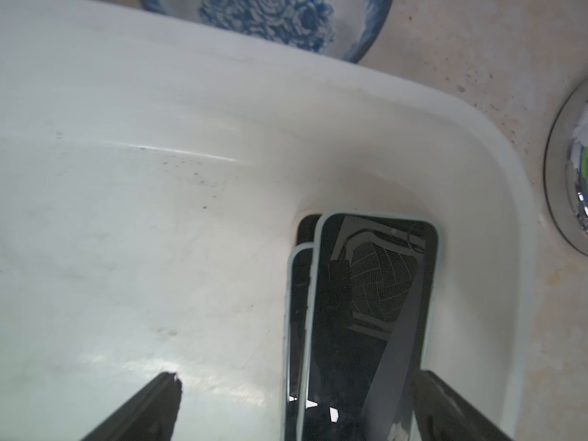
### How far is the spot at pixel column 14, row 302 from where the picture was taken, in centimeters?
15.8 centimeters

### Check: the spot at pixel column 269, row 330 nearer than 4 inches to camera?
no

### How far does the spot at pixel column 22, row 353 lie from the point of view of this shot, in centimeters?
16.0 centimeters

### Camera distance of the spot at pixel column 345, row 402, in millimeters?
152 millimeters

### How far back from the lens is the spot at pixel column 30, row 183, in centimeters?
15.4 centimeters

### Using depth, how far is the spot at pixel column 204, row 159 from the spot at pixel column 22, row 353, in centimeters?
16.9 centimeters

